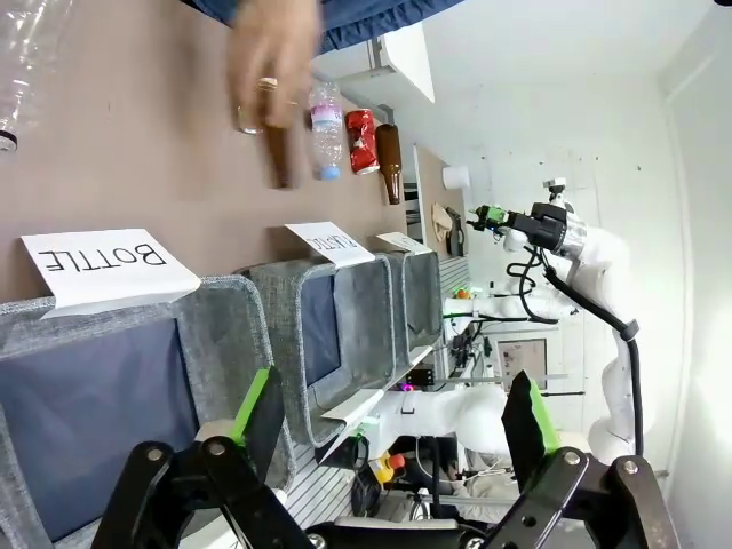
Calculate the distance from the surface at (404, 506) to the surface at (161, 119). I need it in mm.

Close to 1220 mm.

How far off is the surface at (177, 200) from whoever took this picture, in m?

Its depth is about 0.415 m.

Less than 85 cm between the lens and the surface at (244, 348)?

yes

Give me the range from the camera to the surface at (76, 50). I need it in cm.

The camera is 27.8 cm from the surface at (76, 50).

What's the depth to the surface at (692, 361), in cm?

262.6 cm or so.

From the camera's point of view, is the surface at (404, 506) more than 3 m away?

no

